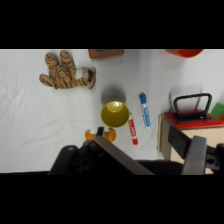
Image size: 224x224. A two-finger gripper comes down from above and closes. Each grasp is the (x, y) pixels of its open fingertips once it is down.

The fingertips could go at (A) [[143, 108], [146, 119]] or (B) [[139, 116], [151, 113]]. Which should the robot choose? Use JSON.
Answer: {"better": "B", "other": "too_narrow"}

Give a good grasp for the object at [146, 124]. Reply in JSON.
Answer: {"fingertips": [[139, 113], [151, 110]]}

